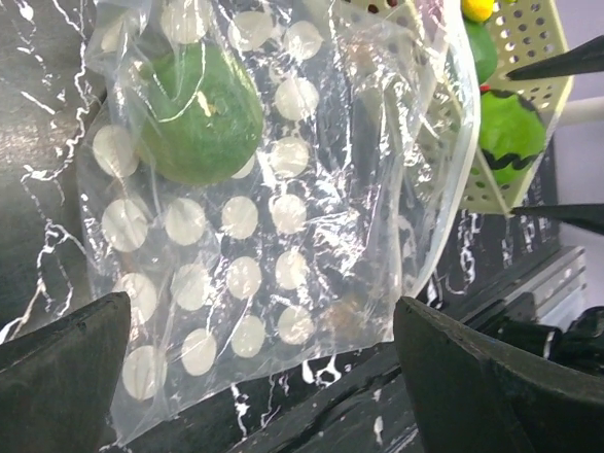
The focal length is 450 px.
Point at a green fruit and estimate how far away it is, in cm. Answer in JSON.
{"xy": [203, 128], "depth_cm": 22.4}
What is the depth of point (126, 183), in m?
0.255
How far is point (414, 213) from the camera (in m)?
0.340
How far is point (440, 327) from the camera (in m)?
0.112
